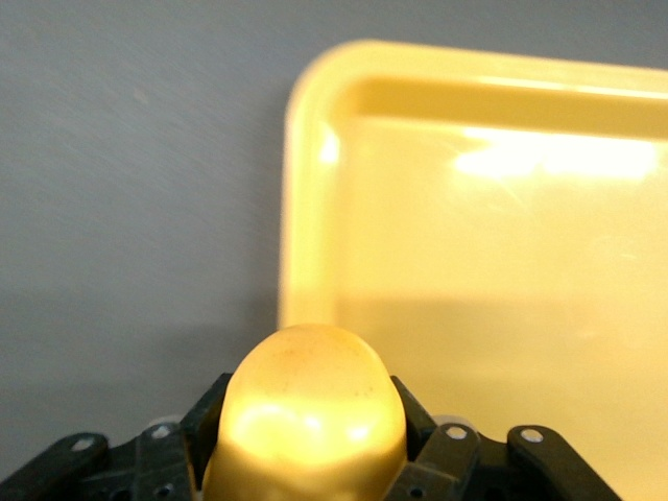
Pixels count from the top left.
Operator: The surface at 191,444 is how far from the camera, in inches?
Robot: 4.6 inches
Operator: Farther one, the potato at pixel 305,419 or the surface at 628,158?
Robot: the surface at 628,158
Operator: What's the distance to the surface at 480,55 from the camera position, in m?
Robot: 0.176 metres
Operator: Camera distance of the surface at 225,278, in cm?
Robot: 20.2 centimetres
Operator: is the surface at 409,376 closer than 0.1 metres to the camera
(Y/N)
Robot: N
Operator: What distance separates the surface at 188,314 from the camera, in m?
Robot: 0.201 metres
